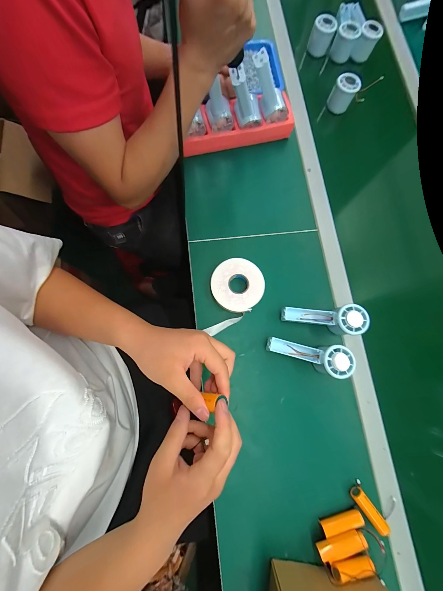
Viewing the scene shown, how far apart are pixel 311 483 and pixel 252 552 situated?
0.499 ft

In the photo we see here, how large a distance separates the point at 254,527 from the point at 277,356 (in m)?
0.298

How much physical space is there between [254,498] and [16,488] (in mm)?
368

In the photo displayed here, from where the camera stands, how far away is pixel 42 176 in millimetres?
1148

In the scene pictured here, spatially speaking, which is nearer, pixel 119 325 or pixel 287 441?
pixel 119 325

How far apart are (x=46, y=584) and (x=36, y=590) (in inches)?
0.60

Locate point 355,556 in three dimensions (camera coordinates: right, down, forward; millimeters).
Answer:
(222, 432, 372)

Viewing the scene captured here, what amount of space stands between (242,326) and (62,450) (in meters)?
0.332

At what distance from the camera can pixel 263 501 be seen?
1.338 ft

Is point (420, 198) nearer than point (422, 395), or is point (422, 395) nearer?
point (422, 395)

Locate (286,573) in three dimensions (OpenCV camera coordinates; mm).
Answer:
(102, 436, 353)

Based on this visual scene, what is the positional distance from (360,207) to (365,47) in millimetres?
686

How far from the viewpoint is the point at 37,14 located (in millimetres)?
224

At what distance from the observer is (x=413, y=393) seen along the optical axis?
0.607 m

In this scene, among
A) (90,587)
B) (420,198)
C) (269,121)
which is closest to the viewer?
(90,587)

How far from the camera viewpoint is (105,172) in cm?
37.9

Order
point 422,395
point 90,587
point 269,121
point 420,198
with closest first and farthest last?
point 90,587, point 269,121, point 422,395, point 420,198

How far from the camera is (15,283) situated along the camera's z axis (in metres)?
0.254

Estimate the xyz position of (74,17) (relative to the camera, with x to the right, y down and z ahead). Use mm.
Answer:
(-160, -303, 245)

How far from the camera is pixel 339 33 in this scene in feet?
2.014

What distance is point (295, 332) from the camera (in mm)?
473

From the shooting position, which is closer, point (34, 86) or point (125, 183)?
point (34, 86)

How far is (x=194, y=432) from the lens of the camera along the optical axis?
0.300 meters
